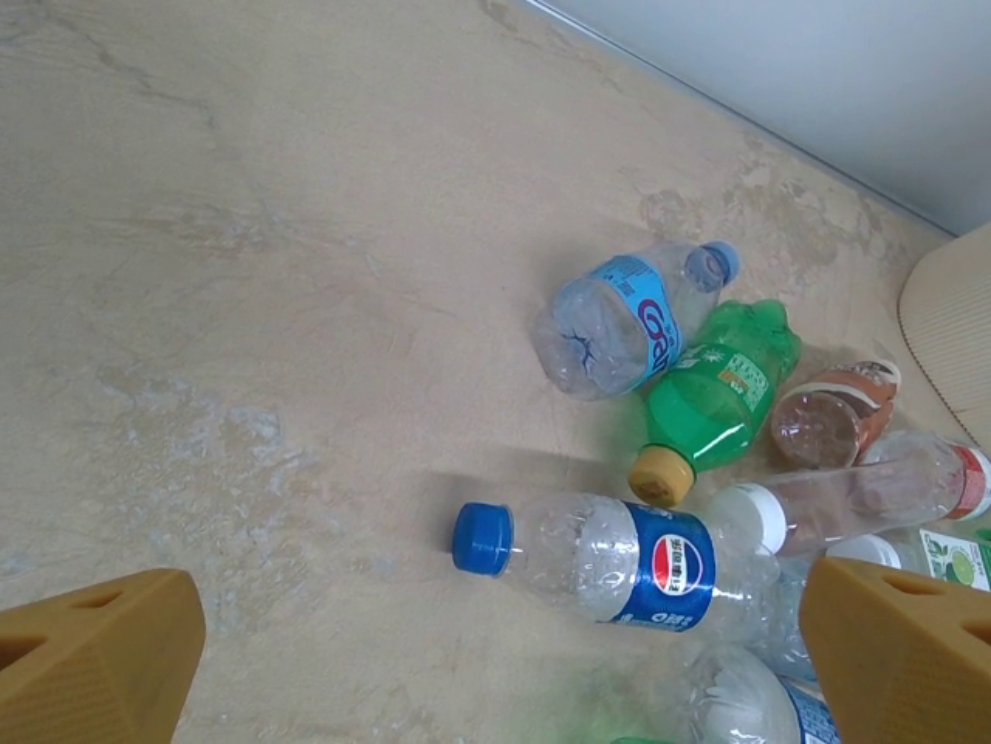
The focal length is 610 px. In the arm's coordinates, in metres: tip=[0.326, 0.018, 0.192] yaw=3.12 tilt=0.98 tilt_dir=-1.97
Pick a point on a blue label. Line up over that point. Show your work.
Blue label: at (675, 572)
Spot straight below the gripper: (276, 620)
Offset right in the image ≈ 0.158 m
Offset up in the image ≈ 0.021 m
Image right, in the arm's axes = (cos(yaw), sin(yaw)) = (cos(3.12), sin(3.12)) = (-1.000, 0.022)
Image up, in the arm's axes = (-sin(yaw), cos(yaw)) = (-0.022, -1.000)
Move = offset right × image right + offset up × image up = 0.158 × (-1.000, 0.022) + 0.021 × (-0.022, -1.000) = (-0.158, -0.018) m
Goal = tip + move = (0.326, 0.018) + (-0.158, -0.018) = (0.168, 0.000) m
Length of the move = √((-0.158)² + (-0.018)²) = 0.159 m
Lined up to begin with (within 0.02 m)? 0.159 ≥ 0.02, so no
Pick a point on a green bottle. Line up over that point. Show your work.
Green bottle: at (709, 403)
Spot straight below the gripper: (276, 620)
Offset right in the image ≈ 0.198 m
Offset up in the image ≈ 0.109 m
Image right, in the arm's axes = (cos(yaw), sin(yaw)) = (cos(3.12), sin(3.12)) = (-1.000, 0.022)
Image up, in the arm's axes = (-sin(yaw), cos(yaw)) = (-0.022, -1.000)
Move = offset right × image right + offset up × image up = 0.198 × (-1.000, 0.022) + 0.109 × (-0.022, -1.000) = (-0.200, -0.105) m
Goal = tip + move = (0.326, 0.018) + (-0.200, -0.105) = (0.126, -0.087) m
Length of the move = √((-0.200)² + (-0.105)²) = 0.226 m
Lined up to begin with (within 0.02 m)? 0.226 ≥ 0.02, so no
